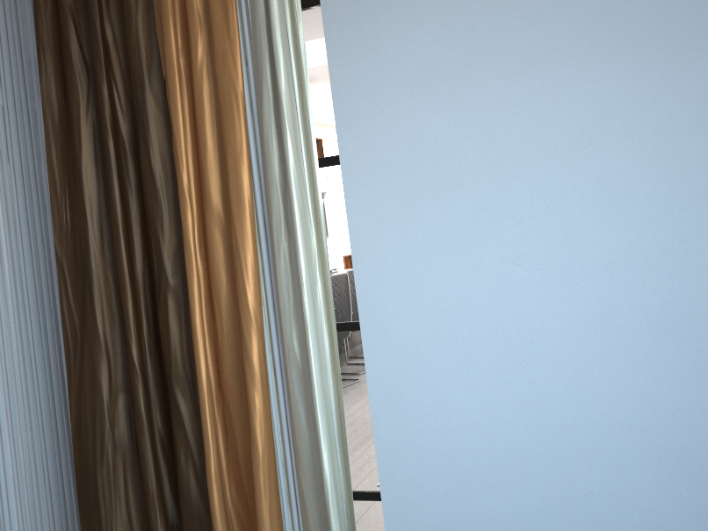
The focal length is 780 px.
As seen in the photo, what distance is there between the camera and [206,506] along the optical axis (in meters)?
2.26

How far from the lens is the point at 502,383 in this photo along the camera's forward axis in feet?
6.69

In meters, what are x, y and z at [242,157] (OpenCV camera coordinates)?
(-0.31, -0.30, 2.12)

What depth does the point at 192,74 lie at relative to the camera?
218 centimetres

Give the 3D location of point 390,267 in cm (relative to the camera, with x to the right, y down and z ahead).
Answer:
(10, 0, 212)

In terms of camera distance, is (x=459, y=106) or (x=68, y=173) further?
(x=68, y=173)

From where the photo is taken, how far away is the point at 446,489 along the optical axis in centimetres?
212

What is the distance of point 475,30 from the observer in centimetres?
198

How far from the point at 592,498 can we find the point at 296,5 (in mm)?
1494

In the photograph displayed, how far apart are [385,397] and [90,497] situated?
2.94ft

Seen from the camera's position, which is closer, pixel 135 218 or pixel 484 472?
pixel 484 472

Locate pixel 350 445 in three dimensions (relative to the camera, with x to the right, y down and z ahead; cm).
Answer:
(-1, 56, 245)

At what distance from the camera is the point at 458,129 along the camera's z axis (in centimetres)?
202

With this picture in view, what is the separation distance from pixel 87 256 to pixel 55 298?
1.03 feet

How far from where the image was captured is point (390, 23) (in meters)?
2.06

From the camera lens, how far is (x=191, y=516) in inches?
88.7

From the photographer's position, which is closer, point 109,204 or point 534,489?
point 534,489

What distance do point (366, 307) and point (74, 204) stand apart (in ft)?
2.99

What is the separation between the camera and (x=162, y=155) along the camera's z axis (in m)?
2.24

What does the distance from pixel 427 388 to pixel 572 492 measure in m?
0.44

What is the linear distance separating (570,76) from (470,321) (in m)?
0.67
